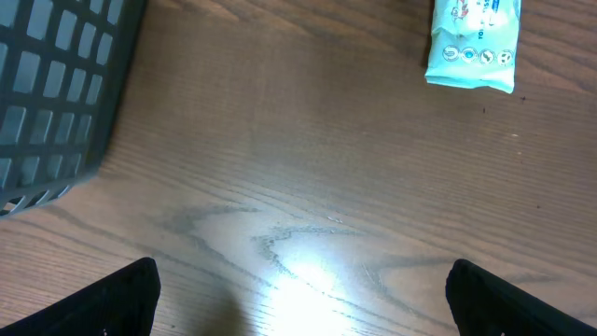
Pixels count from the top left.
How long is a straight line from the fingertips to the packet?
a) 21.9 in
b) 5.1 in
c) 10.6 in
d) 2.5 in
c
